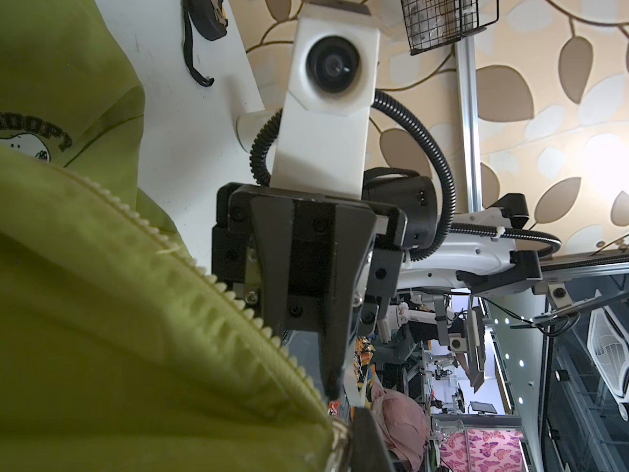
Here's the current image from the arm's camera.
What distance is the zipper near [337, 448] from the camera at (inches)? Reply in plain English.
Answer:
The zipper near [337, 448] is at a depth of 3.0 inches.
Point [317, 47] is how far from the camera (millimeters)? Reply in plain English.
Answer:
The distance between the lens and point [317, 47] is 151 millimeters.
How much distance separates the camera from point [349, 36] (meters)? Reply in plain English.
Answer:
In this image, the depth of point [349, 36] is roughly 0.148 meters.
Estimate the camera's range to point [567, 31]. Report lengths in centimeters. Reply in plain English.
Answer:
The range from the camera to point [567, 31] is 54.4 centimeters.
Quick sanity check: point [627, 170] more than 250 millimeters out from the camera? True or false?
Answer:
True.
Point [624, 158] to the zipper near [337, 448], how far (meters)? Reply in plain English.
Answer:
The 3D distance between point [624, 158] and the zipper near [337, 448] comes to 0.841 meters.
